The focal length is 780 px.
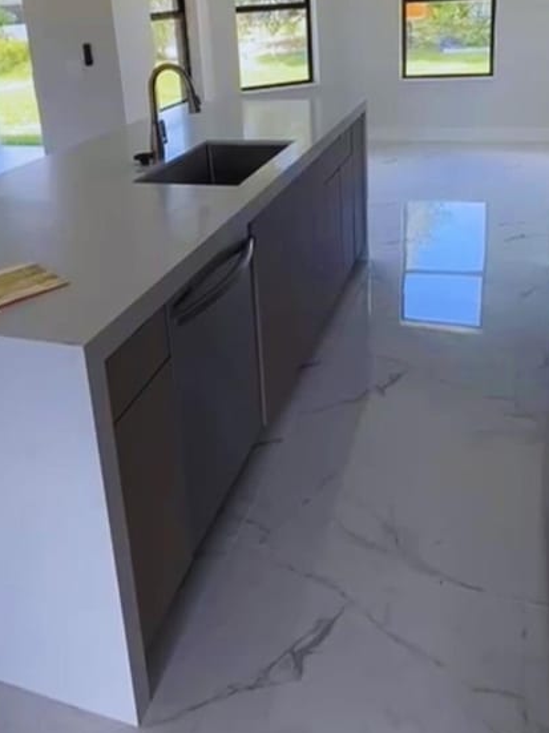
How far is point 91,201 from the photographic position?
226 cm

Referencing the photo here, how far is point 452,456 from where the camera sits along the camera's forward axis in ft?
8.44

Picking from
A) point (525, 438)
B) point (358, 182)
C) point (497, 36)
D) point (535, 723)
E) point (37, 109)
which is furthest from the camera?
point (497, 36)

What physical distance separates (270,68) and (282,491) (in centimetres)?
581

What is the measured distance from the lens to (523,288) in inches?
152

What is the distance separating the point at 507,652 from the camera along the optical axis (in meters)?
1.85

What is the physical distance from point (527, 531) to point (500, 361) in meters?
1.08

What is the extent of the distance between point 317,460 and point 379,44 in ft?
19.3

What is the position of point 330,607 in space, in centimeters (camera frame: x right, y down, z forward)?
(14, 59, 200)

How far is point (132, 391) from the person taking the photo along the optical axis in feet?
5.07

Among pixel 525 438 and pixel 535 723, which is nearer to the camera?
pixel 535 723

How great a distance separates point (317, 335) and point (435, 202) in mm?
2536

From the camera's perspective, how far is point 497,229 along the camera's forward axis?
476 centimetres

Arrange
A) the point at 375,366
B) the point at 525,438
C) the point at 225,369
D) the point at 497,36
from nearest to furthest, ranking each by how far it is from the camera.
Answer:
the point at 225,369 → the point at 525,438 → the point at 375,366 → the point at 497,36

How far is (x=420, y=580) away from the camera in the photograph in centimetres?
207

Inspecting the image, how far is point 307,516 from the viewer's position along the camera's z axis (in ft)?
7.61

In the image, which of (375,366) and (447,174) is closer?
(375,366)

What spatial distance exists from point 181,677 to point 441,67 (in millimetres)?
6783

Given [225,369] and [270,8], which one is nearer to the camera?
[225,369]

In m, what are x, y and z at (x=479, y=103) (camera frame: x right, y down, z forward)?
(1.93, -2.48, 7.29)

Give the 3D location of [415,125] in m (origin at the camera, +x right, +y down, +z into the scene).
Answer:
(1.38, -2.35, 7.55)

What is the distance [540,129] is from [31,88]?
4.55 metres

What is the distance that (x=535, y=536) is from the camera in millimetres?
2204
